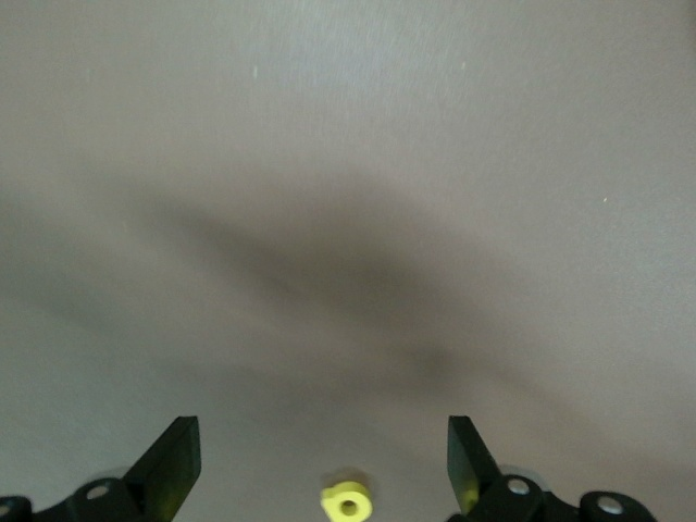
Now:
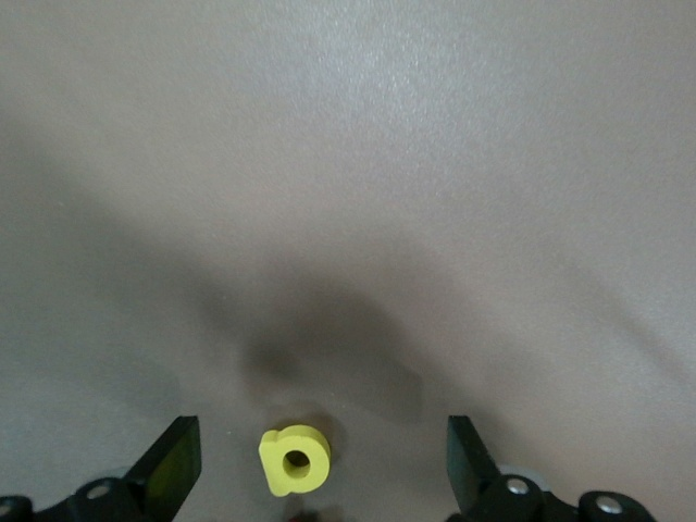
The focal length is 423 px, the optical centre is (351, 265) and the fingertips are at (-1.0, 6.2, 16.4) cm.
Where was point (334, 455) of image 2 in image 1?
[373, 495]
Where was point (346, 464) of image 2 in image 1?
[382, 499]
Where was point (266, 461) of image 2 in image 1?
[329, 509]
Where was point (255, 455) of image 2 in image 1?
[319, 504]
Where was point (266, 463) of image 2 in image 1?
[329, 511]
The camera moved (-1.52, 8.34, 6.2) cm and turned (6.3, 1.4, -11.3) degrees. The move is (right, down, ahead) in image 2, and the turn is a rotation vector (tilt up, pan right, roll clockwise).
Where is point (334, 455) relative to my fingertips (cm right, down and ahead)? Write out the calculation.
Same point in image 1: (373, 495)
Lens distortion: small
Without the rotation = (373, 495) rotated by (-6.3, -1.4, 11.3) degrees = (310, 558)
Parallax in y = 558 - 455 = 103 px
Pixels from centre = 558 - 265 = 293 px
Depth = (focal length * move down - pixels from centre * move ahead) / parallax = (423 * 8.34 - 293 * 6.2) / 103 = (3527.82 - 1816.6) / 103 = 1711.22 / 103 = 16.6 cm
Right of the camera = (x - centre x) * depth / focal length = (334 - 351) * 16.6 / 423 = -0.7 cm
Down from the camera = (y - centre y) * depth / focal length = (455 - 265) * 16.6 / 423 = 7.5 cm
From the fingertips = (right, down, depth) - fingertips = (-0.7, 7.5, 16.6) - (-1.0, 6.2, 16.4) = (0.3, 1.3, 0.2) cm
If I closed now, would that point be between the fingertips? maybe
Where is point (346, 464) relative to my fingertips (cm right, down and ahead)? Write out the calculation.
Same point in image 1: (382, 499)
Lens distortion: small
Without the rotation = (382, 499) rotated by (-6.3, -1.4, 11.3) degrees = (319, 564)
Parallax in y = 564 - 464 = 100 px
Pixels from centre = 564 - 265 = 299 px
Depth = (focal length * move down - pixels from centre * move ahead) / parallax = (423 * 8.34 - 299 * 6.2) / 100 = (3527.82 - 1853.8) / 100 = 1674.02 / 100 = 16.7 cm
Right of the camera = (x - centre x) * depth / focal length = (346 - 351) * 16.7 / 423 = -0.2 cm
Down from the camera = (y - centre y) * depth / focal length = (464 - 265) * 16.7 / 423 = 7.9 cm
From the fingertips = (right, down, depth) - fingertips = (-0.2, 7.9, 16.7) - (-1.0, 6.2, 16.4) = (0.8, 1.7, 0.3) cm
If I closed now, would that point be between the fingertips? maybe
